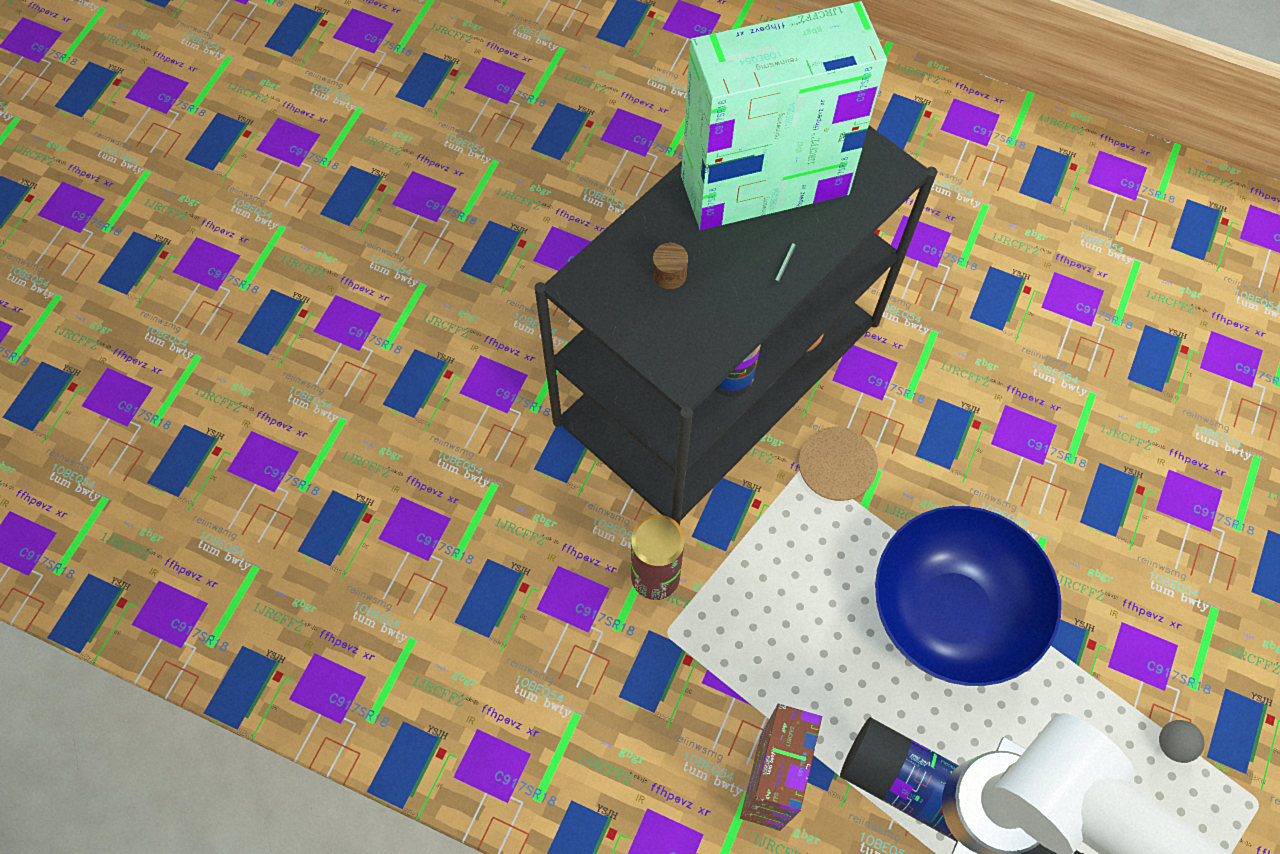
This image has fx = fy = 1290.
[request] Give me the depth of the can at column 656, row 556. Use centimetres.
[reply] 127
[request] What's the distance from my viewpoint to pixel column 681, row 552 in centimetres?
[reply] 127
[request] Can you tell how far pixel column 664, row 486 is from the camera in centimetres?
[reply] 143
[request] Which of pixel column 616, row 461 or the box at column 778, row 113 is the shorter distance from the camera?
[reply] box at column 778, row 113
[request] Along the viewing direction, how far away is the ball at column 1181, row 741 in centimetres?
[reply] 129
